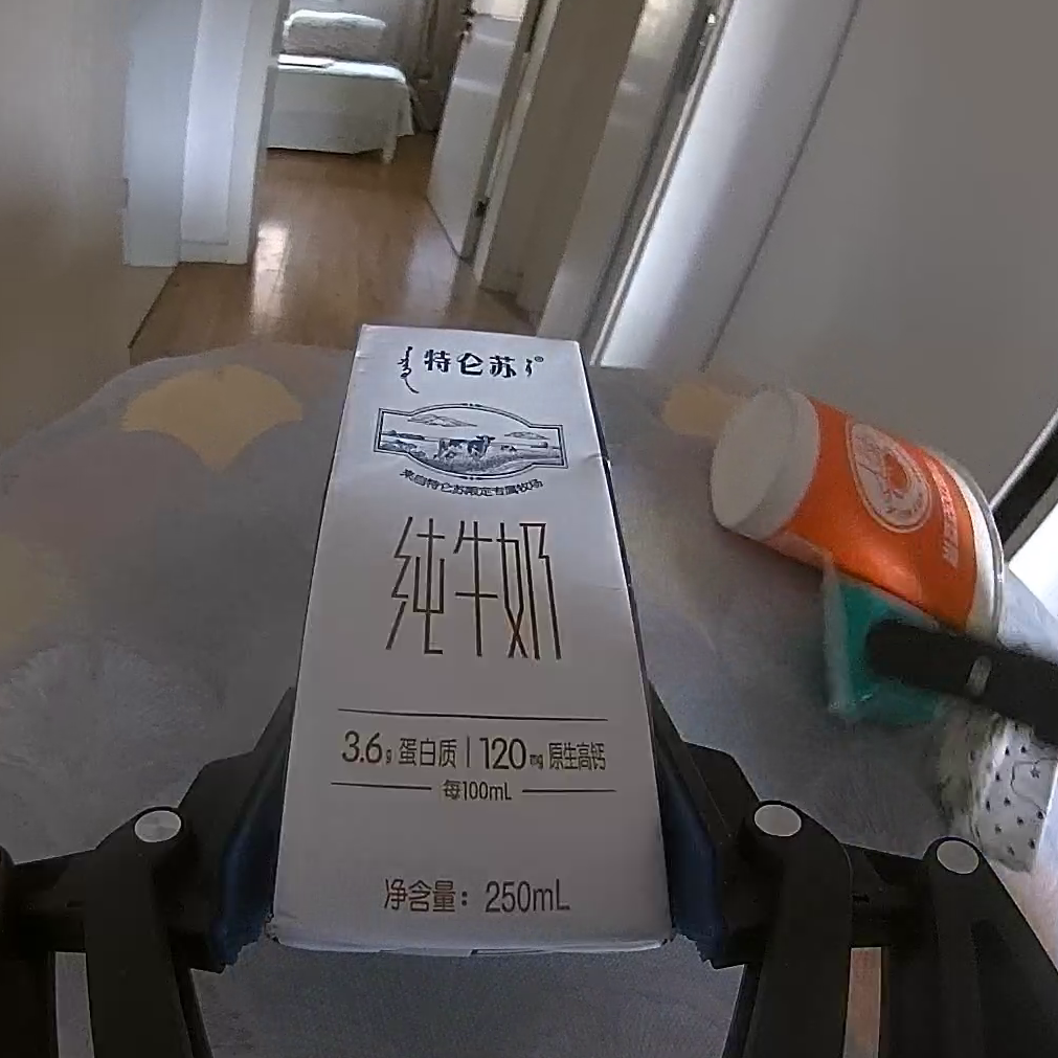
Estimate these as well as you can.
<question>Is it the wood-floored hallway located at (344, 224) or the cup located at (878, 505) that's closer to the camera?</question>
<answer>The cup is nearer the lens.</answer>
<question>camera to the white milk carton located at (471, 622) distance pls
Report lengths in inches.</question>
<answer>Somewhere near 4.0 in.</answer>
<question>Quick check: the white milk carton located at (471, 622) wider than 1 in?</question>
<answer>yes</answer>
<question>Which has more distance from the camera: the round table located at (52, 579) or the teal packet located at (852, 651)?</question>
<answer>The teal packet, by depth.</answer>
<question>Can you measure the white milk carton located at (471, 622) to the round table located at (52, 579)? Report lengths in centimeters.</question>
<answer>Estimated: 11.7 cm.</answer>
